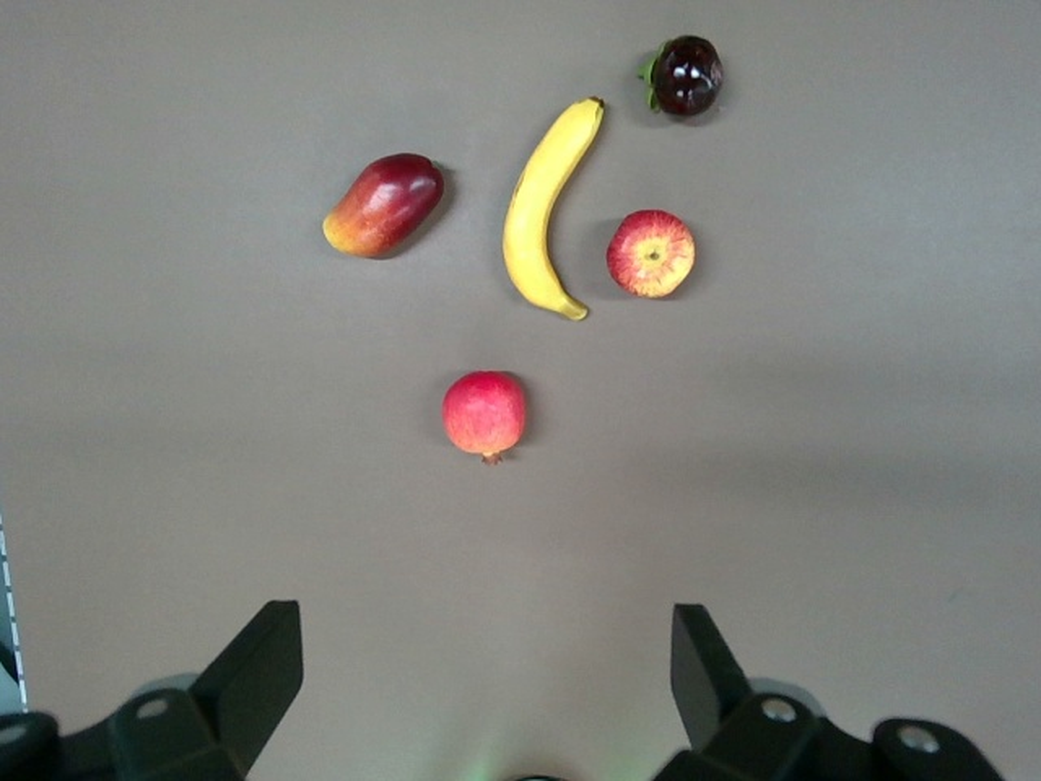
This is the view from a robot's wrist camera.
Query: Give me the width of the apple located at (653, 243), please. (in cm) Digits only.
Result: 6.9
